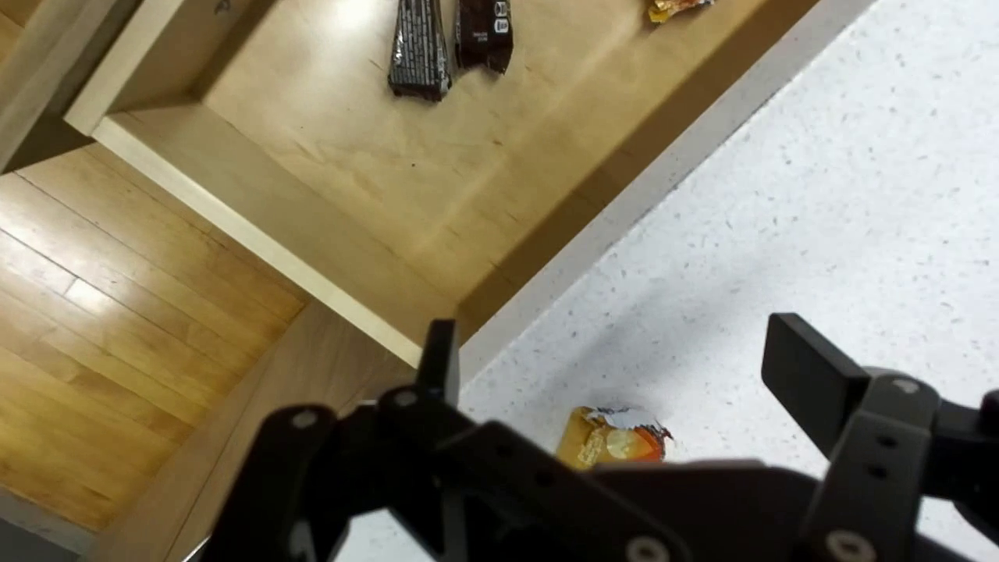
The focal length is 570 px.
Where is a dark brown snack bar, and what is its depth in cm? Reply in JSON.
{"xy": [484, 28], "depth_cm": 31.4}
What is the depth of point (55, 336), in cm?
115.6
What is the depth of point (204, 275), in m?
1.128
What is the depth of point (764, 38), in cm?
35.1
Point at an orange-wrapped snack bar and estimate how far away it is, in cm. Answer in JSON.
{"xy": [612, 434], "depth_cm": 24.7}
